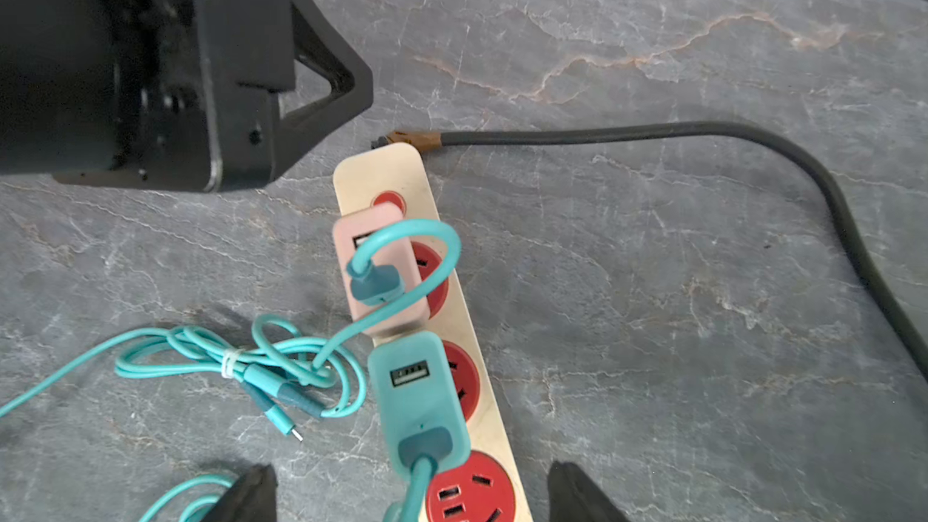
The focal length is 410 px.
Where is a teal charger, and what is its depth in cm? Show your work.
Position in the image: (422, 421)
Endpoints: (380, 415), (457, 394)
Apparent span = sqrt((457 - 380)^2 + (415 - 394)^2) = 80 px
Actual span ≈ 2.5 cm
Depth = focal length * actual span / apparent span = 410 * 2.5 / 80 = 12.8 cm
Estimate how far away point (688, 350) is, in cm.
20.8
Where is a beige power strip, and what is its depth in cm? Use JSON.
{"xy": [382, 170], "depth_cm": 20.4}
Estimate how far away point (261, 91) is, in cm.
8.3
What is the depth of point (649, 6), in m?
0.26
